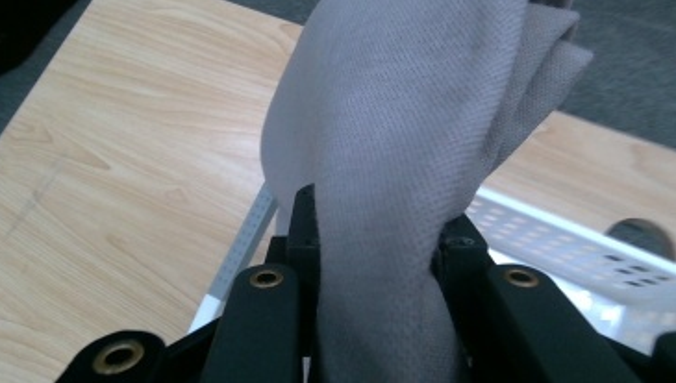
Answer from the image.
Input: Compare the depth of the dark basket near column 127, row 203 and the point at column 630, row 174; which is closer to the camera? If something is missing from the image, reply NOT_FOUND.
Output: NOT_FOUND
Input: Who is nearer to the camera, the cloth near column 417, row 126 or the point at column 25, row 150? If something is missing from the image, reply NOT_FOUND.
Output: cloth near column 417, row 126
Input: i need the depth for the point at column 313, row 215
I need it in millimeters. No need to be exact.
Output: 92
